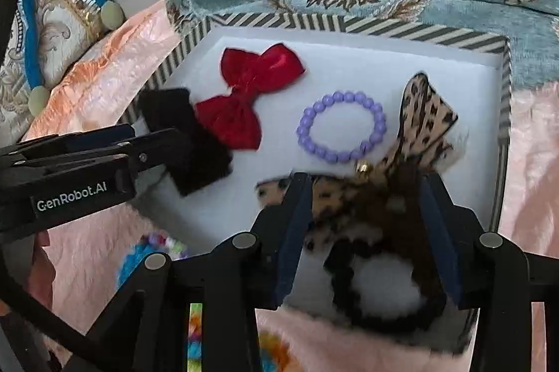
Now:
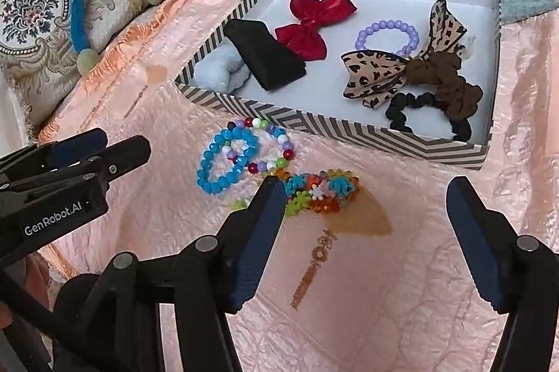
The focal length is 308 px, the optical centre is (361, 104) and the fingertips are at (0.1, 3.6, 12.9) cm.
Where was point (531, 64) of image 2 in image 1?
[547, 174]
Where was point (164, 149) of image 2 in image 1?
[85, 249]
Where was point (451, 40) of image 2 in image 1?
[432, 136]
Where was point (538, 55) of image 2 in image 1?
out of view
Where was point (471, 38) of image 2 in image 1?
[464, 134]
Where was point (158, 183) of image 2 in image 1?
[80, 289]
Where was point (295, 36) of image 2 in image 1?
[220, 114]
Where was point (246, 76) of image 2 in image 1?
[162, 168]
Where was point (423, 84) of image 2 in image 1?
[382, 223]
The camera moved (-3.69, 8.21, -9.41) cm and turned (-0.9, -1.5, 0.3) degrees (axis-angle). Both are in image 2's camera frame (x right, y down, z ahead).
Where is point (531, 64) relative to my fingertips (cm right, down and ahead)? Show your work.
In image 1: (547, 174)
Lens distortion: too large to triangulate
Depth by eye ~ 26.5 cm
Right of the camera ~ 16.5 cm
Down from the camera ~ -3.9 cm
From the fingertips = (right, down, depth) - fingertips = (16.5, -3.9, 26.5) - (0.1, 3.6, 12.9) = (16.4, -7.5, 13.6) cm
Between the fingers? no
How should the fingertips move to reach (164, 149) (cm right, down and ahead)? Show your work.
In image 1: (85, 249)
Lens distortion: too large to triangulate
Depth by eye ~ 27.8 cm
Right of the camera ~ -21.0 cm
Down from the camera ~ 4.8 cm
From the fingertips = (right, down, depth) - fingertips = (-21.0, 4.8, 27.8) - (0.1, 3.6, 12.9) = (-21.1, 1.2, 14.9) cm
Between the fingers? no
